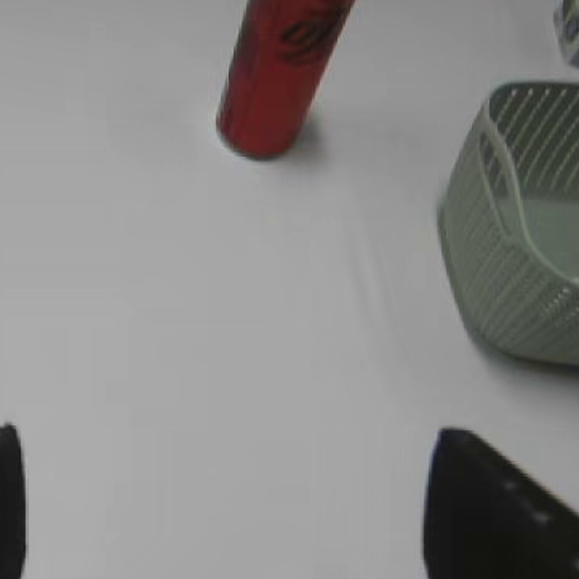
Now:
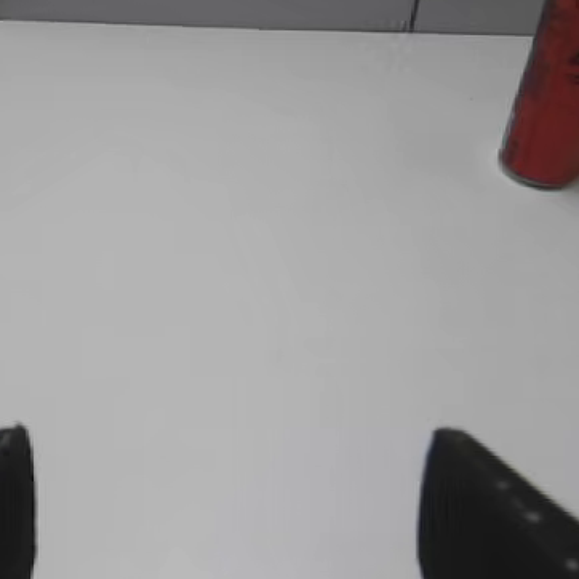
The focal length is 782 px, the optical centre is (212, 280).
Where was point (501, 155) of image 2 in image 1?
[218, 121]
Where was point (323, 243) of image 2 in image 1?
[21, 229]
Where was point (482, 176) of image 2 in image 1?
[198, 143]
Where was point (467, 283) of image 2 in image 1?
[176, 275]
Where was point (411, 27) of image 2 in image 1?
out of view
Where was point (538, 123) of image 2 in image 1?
[251, 96]
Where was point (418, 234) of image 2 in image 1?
[128, 215]
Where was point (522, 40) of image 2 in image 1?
out of view
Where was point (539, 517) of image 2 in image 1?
on the gripper
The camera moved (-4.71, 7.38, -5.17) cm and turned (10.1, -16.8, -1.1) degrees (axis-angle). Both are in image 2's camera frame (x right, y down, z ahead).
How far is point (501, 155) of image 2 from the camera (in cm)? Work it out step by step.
Same point in image 1: (218, 121)
Lens distortion: small
Without the rotation = (218, 121) rotated by (-10.1, 16.8, 1.1) degrees = (455, 260)
Shift in y = 260 - 155 = 105 px
Pixels from centre = 260 - 280 = -20 px
Depth = (focal length · move down - pixels from centre · move ahead) / shift = (782 · 7.38 - (-20) · (-5.17)) / 105 = (5771.16 - 103.4) / 105 = 5667.76 / 105 = 54.0 cm
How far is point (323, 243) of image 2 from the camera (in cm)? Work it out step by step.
Same point in image 1: (21, 229)
Lens distortion: small
Without the rotation = (21, 229) rotated by (-10.1, 16.8, 1.1) degrees = (254, 366)
Shift in y = 366 - 243 = 123 px
Pixels from centre = 366 - 280 = 86 px
Depth = (focal length · move down - pixels from centre · move ahead) / shift = (782 · 7.38 - 86 · (-5.17)) / 123 = (5771.16 - (-444.62)) / 123 = 6215.78 / 123 = 50.5 cm
